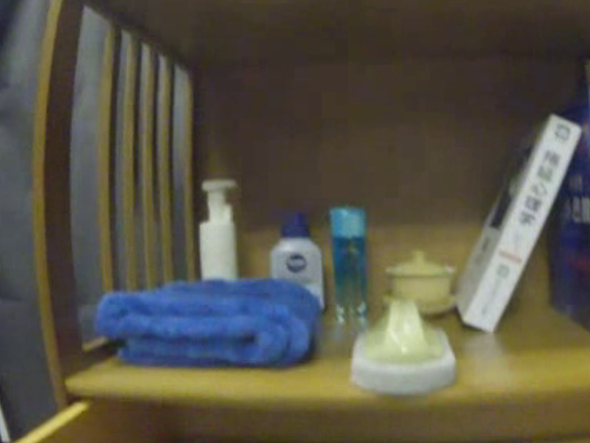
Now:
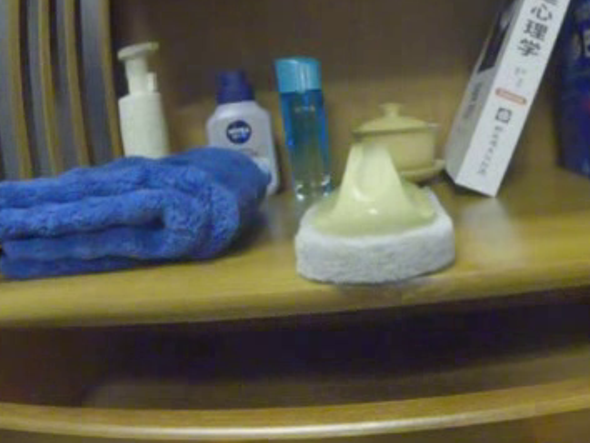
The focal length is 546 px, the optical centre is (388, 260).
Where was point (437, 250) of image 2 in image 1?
[444, 375]
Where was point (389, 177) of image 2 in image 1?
[415, 325]
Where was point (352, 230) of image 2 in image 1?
[389, 361]
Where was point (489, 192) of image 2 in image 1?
[487, 329]
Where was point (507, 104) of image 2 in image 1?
[506, 262]
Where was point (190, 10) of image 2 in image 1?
[259, 148]
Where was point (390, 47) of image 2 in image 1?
[422, 195]
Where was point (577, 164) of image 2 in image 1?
[561, 304]
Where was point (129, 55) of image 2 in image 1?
[211, 188]
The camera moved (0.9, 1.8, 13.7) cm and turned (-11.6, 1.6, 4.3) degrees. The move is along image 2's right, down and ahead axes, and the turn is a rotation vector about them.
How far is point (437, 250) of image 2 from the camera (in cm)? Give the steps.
Same point in image 1: (444, 375)
Lens distortion: too large to triangulate
Depth by eye ≈ 23.6 cm
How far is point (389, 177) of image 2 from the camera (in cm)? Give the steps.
Same point in image 1: (415, 325)
Lens distortion: too large to triangulate
Depth by eye ≈ 24.6 cm
